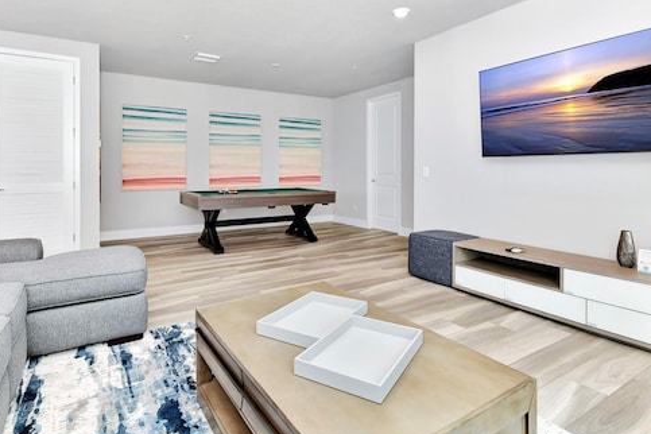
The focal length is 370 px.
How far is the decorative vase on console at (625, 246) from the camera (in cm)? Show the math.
Edge pixels: (626, 229), (626, 267)
Real size ≈ 25.7 cm
Size in the image = 267 − 229 = 38 px
Depth = focal length × real size ÷ size in the image = 370 × 25.7 ÷ 38 = 250.2 cm
